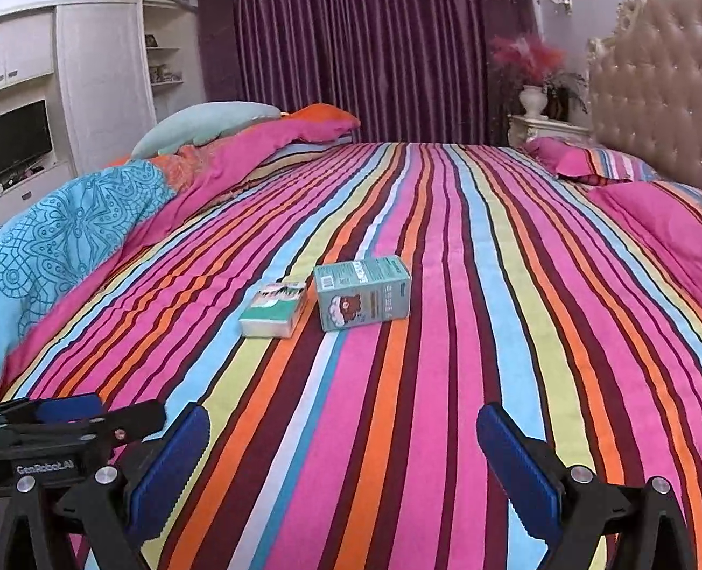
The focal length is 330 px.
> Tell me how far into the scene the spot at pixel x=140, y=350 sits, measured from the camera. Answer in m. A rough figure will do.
That's 0.31 m.
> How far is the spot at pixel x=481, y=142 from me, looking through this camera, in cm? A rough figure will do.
Close to 237 cm.
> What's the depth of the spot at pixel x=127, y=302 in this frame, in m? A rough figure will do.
0.40 m or so.
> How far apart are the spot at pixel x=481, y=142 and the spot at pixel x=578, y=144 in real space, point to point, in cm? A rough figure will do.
Estimated: 166 cm.
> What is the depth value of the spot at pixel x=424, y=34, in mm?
Estimated at 1999 mm.
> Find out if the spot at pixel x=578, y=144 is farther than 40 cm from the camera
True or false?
True
